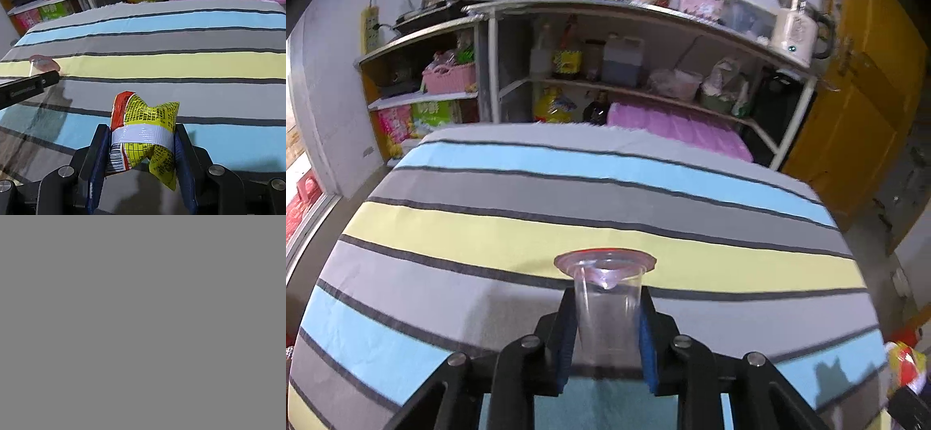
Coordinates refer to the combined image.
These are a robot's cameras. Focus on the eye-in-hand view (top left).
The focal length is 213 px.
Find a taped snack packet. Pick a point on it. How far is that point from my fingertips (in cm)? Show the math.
Where the fingertips would meet: at (140, 137), depth ≈ 12.9 cm
Taped snack packet: at (144, 139), depth ≈ 9.7 cm
Forward = object depth − fingertip depth = 9.7 − 12.9 = -3.2 cm
Right of the fingertips ≈ 0.2 cm
Down from the fingertips ≈ -0.8 cm
Total distance = √(forward² + right² + down²) = √((-3.2)² + 0.2² + (-0.8)²) = 3.3 cm
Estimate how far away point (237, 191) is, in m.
0.06
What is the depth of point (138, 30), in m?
0.33
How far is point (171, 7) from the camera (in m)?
0.35
